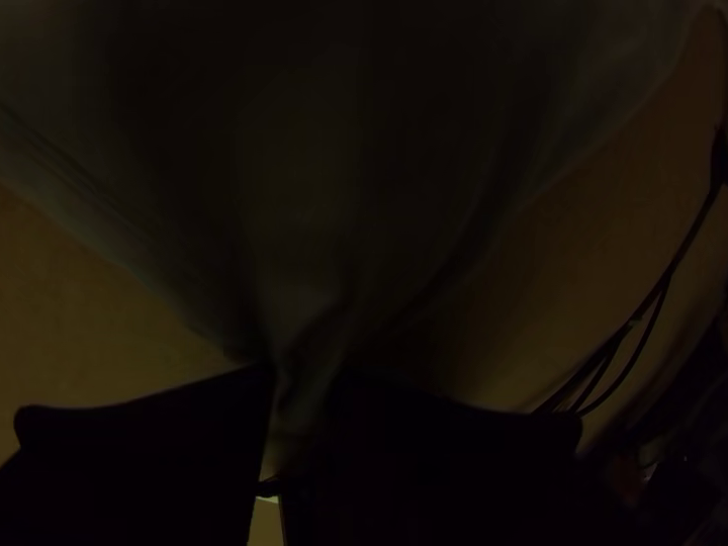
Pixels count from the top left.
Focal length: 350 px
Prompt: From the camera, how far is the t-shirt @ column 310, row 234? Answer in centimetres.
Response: About 8.2 cm.

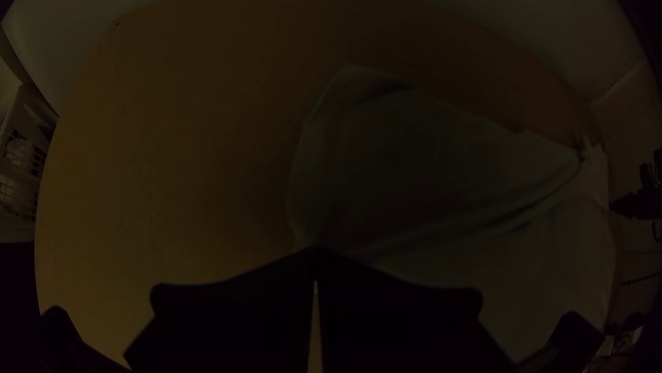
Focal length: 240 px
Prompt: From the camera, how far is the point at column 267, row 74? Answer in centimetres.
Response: About 16.6 cm.

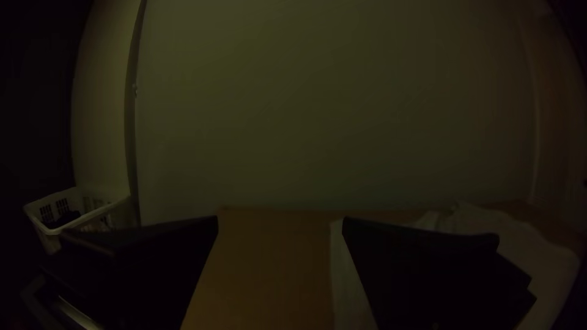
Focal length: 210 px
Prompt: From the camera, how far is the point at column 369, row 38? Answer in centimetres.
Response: About 48.6 cm.

